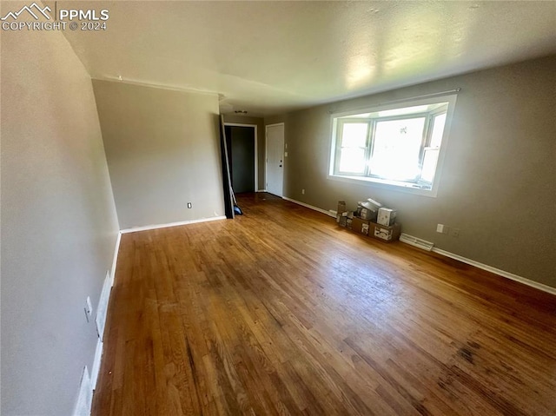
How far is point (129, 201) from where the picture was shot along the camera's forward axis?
357 centimetres

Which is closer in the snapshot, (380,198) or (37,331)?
(37,331)

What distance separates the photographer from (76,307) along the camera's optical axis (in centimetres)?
128

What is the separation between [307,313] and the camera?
6.45 ft

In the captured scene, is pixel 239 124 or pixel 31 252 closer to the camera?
pixel 31 252

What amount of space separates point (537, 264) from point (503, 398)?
1.81m

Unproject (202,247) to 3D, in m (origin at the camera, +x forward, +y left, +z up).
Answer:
(3.19, 1.08, -0.57)

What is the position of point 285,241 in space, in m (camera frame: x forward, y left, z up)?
(3.44, -0.11, -0.52)

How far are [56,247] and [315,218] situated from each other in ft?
13.1

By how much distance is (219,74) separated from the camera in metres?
2.74

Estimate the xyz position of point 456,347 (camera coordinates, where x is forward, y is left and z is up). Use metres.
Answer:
(1.64, -1.32, -1.03)

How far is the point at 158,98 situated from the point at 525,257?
5.17m

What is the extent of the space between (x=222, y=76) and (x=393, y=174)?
318cm

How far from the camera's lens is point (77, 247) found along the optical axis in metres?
1.43

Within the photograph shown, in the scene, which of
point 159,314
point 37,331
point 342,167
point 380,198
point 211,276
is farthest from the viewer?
point 342,167

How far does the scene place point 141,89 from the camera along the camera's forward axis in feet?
10.9

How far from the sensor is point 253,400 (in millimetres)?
1281

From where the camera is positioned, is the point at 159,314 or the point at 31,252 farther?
the point at 159,314

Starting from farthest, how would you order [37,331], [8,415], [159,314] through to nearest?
[159,314] → [37,331] → [8,415]

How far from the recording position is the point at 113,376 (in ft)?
4.63

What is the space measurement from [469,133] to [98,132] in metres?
4.68

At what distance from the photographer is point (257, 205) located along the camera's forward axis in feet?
18.2

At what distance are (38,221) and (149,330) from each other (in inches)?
47.6
